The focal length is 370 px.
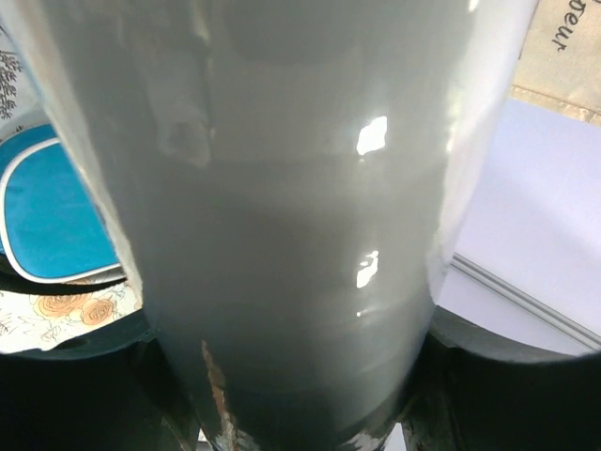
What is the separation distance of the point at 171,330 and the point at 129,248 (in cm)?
2.0

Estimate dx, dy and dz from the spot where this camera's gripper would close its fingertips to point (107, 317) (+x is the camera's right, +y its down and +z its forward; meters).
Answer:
(-0.172, 0.060, 0.176)

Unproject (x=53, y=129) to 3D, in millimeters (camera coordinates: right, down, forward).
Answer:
(-137, -55, 200)

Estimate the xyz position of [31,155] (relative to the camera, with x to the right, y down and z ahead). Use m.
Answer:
(-0.141, -0.038, 0.189)

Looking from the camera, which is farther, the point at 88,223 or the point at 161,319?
the point at 88,223

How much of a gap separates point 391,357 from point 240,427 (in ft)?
0.119

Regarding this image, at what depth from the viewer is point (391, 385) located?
82mm

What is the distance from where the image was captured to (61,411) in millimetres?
55

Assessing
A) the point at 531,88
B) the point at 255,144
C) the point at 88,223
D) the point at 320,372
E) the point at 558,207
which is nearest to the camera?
the point at 255,144

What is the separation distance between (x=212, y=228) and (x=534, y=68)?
0.387m

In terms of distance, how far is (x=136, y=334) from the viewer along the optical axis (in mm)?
80

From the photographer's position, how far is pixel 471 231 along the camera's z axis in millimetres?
872

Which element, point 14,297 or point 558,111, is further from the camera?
point 558,111

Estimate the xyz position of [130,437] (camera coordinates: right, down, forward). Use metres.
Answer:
(-0.035, 0.042, 0.073)

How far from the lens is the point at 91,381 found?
5.8 centimetres

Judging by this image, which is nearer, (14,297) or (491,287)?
(14,297)

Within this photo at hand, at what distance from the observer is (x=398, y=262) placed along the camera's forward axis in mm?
62

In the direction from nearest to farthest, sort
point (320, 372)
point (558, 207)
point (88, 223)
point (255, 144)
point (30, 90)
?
point (255, 144), point (320, 372), point (30, 90), point (88, 223), point (558, 207)

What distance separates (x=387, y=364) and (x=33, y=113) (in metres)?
0.224

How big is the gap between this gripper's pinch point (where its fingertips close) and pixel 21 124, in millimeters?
175

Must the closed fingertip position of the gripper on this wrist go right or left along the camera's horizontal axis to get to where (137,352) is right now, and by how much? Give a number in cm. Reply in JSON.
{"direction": "left", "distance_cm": 3.2}

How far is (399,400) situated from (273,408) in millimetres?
36

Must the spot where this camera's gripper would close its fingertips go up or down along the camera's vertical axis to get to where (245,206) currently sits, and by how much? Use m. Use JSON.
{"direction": "up", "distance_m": 0.022}

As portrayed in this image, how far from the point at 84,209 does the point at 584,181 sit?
0.698 m

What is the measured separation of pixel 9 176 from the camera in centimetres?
18.6

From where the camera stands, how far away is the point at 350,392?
73mm

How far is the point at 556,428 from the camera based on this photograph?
0.156 ft
